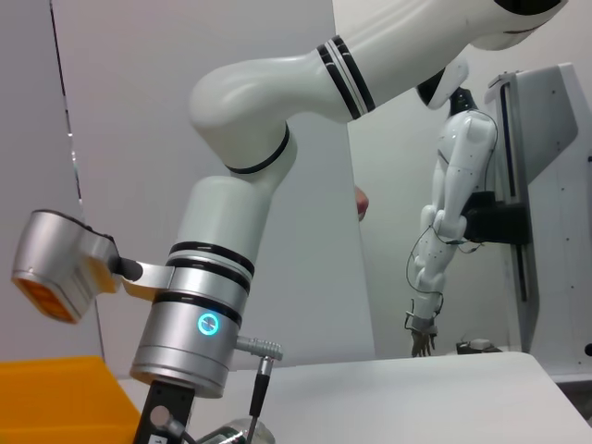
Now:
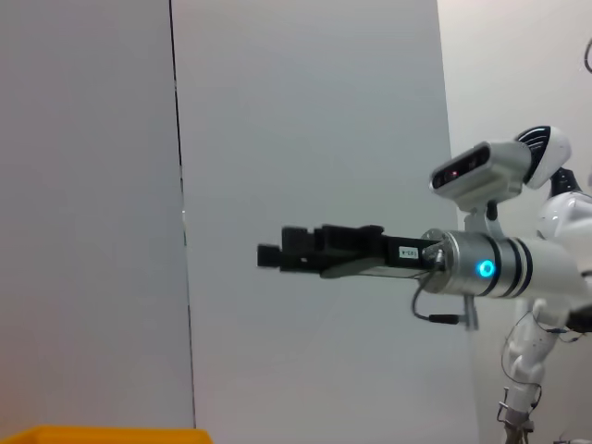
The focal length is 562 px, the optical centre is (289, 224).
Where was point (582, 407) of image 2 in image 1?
[481, 310]
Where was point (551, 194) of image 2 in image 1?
[450, 114]
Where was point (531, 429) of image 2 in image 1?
[435, 333]
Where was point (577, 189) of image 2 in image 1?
[474, 107]
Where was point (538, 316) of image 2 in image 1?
[439, 230]
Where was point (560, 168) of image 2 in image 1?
[458, 88]
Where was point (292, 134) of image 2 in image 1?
[181, 57]
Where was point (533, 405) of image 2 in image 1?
[436, 312]
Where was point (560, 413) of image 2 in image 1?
[461, 317]
